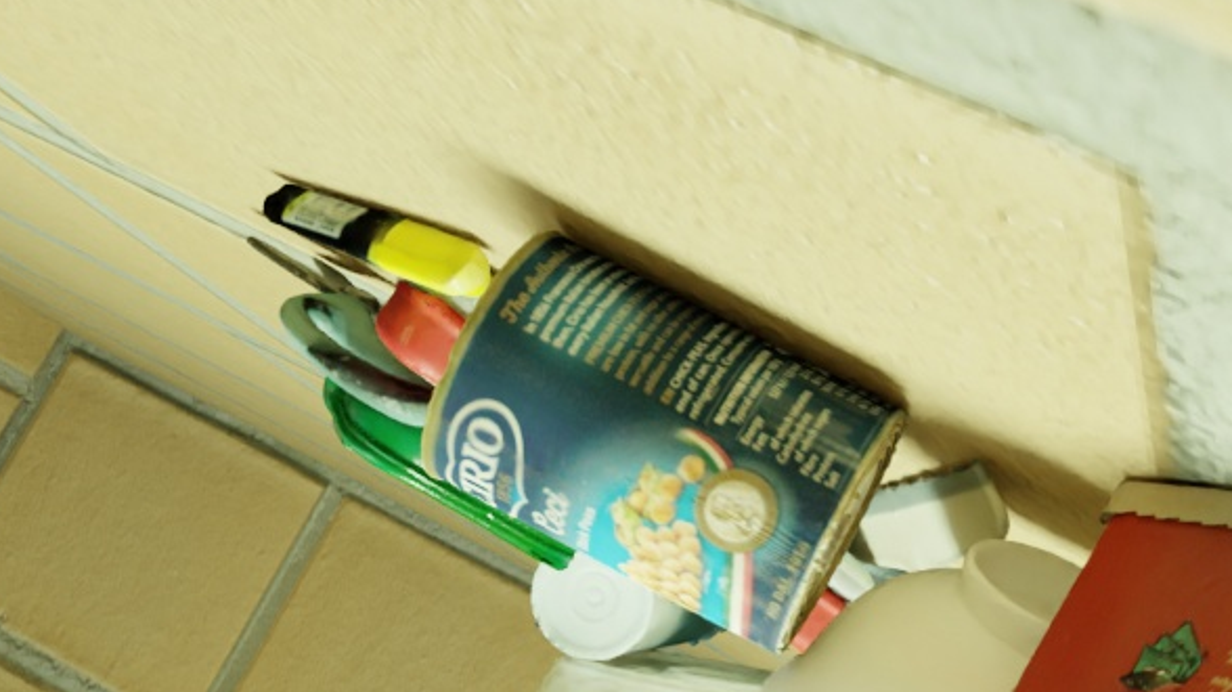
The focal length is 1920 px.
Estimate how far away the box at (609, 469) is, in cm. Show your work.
Edges: (386, 303), (851, 541)
True size across the line of sight ≈ 18.9 cm
Size in pixels = √((851 - 386)² + (541 - 303)²) = 522 px
Distance = focal length × true size / size in pixels = 1920 × 18.9 / 522 = 69.5 cm
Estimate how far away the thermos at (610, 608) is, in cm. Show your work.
Edges: (537, 566), (694, 642)
True size across the line of sight ≈ 9.6 cm
Size in pixels = √((694 - 537)² + (642 - 566)²) = 174 px
Distance = focal length × true size / size in pixels = 1920 × 9.6 / 174 = 105.9 cm
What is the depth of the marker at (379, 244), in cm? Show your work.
Edges: (263, 204), (491, 280)
True size across the line of sight ≈ 7.9 cm
Size in pixels = √((491 - 263)² + (280 - 204)²) = 240 px
Distance = focal length × true size / size in pixels = 1920 × 7.9 / 240 = 63.2 cm
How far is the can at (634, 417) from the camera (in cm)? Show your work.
Edges: (457, 335), (851, 540)
True size across the line of sight ≈ 12.1 cm
Size in pixels = √((851 - 457)² + (540 - 335)²) = 444 px
Distance = focal length × true size / size in pixels = 1920 × 12.1 / 444 = 52.3 cm
